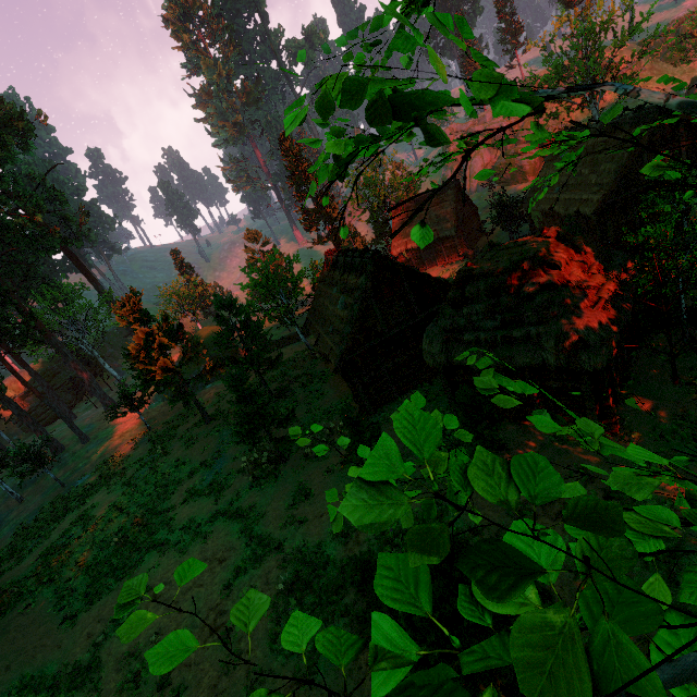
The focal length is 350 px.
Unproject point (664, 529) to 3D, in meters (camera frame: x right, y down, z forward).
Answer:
(1.64, 0.94, 1.81)

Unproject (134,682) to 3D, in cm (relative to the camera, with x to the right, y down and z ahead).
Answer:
(-738, 1151, 1202)

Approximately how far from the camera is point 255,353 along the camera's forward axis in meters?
24.0

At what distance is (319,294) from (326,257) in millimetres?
2974

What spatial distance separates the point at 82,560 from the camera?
19.0 metres

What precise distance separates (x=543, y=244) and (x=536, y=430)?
7.32 metres

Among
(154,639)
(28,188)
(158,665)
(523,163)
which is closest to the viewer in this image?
(158,665)

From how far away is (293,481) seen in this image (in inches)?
714

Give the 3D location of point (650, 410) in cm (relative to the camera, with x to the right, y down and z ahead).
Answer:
(1098, 223, 1266)

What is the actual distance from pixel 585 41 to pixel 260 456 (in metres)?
44.4

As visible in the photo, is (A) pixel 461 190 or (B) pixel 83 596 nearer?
(B) pixel 83 596

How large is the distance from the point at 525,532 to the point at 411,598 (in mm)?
686

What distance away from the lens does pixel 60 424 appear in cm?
4806

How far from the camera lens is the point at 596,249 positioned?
13.8 meters

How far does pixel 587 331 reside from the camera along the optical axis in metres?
11.0

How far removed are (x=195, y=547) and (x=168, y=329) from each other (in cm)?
1539

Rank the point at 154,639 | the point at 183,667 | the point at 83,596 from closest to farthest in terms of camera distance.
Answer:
the point at 183,667
the point at 154,639
the point at 83,596

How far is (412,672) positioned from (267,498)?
1333 centimetres

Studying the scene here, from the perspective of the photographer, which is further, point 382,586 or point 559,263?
point 559,263

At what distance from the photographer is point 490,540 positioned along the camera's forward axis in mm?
1177

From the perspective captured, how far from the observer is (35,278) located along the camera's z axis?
169ft

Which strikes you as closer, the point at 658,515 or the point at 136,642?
the point at 658,515

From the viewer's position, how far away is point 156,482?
2309 centimetres
